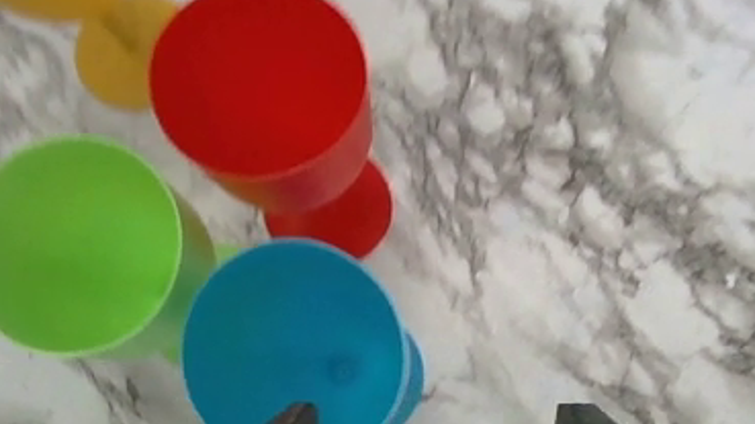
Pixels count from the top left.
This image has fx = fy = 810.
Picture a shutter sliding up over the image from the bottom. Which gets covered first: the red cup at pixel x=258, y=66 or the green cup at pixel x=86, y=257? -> the green cup
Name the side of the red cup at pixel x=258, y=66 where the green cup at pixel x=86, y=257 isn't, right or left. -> right
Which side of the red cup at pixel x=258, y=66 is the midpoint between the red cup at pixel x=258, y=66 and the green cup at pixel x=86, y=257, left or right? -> left
